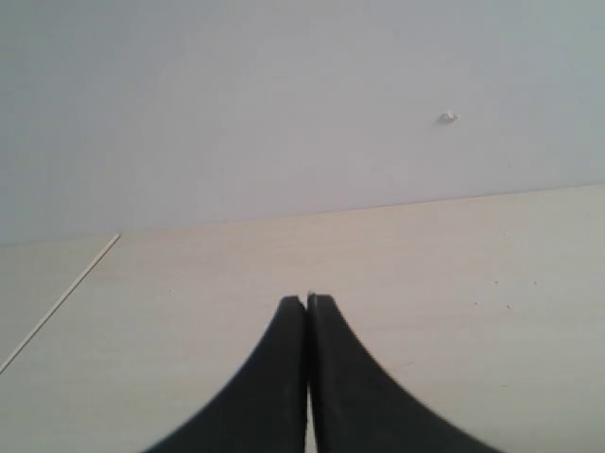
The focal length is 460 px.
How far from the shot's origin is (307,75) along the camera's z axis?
0.58 meters

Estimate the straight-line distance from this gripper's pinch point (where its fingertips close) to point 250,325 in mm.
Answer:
363

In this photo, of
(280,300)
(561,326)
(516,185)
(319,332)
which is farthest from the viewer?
(516,185)

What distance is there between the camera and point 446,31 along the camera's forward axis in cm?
54.5

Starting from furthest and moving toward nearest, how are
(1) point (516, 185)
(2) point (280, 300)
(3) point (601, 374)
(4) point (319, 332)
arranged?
(1) point (516, 185), (2) point (280, 300), (3) point (601, 374), (4) point (319, 332)

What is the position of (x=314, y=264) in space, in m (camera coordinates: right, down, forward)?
(0.016, 0.071, 0.556)

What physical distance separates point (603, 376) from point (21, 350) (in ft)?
1.75

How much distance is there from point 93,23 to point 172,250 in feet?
1.00

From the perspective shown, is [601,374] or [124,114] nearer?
[601,374]

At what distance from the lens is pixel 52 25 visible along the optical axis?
57.1cm

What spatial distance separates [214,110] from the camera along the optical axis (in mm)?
611

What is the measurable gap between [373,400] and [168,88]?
0.59m

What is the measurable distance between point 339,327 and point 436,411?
0.953 ft

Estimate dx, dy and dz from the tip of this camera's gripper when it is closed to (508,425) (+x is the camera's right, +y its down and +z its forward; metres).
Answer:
(0.141, 0.119, 0.203)

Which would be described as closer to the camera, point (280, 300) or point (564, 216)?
point (280, 300)

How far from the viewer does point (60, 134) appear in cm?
64.3

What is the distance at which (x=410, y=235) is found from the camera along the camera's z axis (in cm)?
58.7

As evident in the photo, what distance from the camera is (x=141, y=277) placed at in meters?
0.59

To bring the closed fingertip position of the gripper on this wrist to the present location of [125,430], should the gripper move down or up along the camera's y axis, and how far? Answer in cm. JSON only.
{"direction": "down", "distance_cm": 14.5}

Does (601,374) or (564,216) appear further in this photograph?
(564,216)

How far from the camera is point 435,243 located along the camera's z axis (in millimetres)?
561

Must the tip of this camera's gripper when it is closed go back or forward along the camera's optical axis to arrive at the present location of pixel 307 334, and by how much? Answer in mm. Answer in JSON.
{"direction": "back", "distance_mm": 24}

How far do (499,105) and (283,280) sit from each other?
1.134 ft

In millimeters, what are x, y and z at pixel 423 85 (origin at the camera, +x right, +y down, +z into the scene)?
(151, -149, 578)

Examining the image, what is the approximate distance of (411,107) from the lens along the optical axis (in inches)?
23.33

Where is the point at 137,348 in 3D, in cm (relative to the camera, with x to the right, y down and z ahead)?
(-16.1, 14.1, 46.1)

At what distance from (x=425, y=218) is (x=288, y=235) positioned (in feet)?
0.61
